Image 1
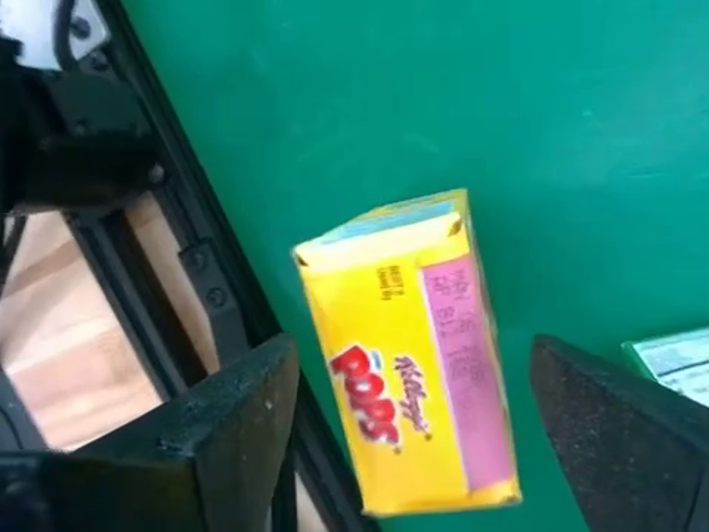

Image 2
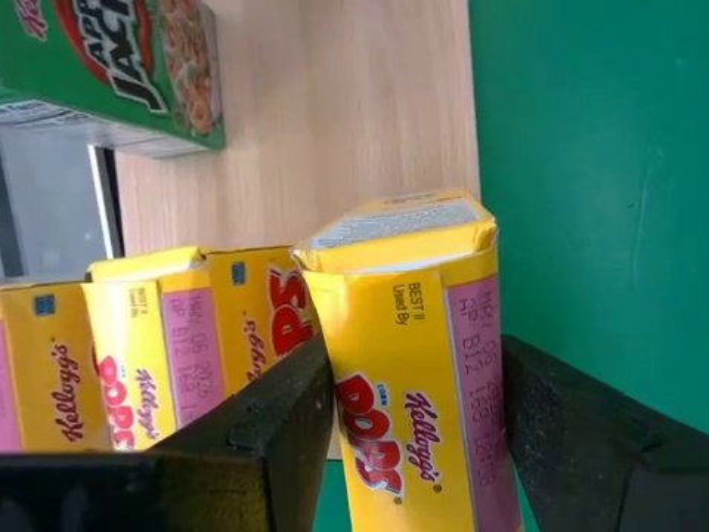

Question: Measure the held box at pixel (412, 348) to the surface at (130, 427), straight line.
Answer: About 3.2 in.

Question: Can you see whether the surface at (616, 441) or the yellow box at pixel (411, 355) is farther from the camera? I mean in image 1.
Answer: The yellow box at pixel (411, 355).

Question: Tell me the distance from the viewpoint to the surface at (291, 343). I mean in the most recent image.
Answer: About 6.4 in.

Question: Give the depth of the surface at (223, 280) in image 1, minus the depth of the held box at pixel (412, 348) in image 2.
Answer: 6.0 in.

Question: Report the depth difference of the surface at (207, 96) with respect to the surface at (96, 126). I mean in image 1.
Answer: About 2.2 in.

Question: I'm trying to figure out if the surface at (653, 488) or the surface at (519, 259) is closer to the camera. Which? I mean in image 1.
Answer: The surface at (653, 488).

